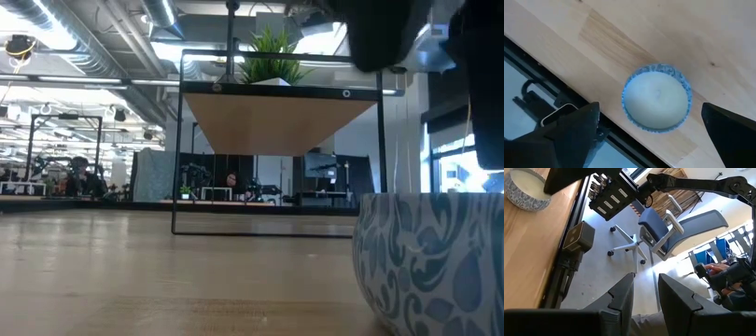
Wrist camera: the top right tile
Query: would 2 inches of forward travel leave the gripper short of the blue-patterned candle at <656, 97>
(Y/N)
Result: N
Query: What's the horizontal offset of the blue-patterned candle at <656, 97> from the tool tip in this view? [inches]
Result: right 0.2
